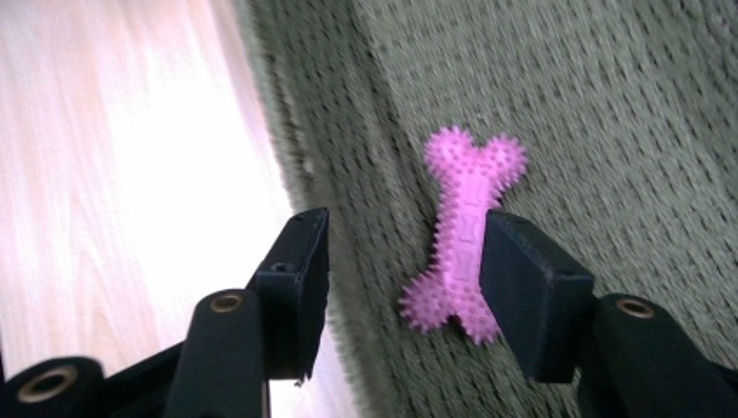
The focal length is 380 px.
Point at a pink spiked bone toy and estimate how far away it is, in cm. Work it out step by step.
Pixel: (476, 171)
Endpoints: (449, 316), (477, 148)
Apparent span = √((477 - 449)² + (316 - 148)²) = 170 px
True span ≈ 9.4 cm
Depth = focal length · true span / apparent span = 380 · 9.4 / 170 = 21.0 cm
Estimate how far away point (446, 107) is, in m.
0.25
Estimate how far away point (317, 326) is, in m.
0.09
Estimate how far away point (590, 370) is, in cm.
6.8
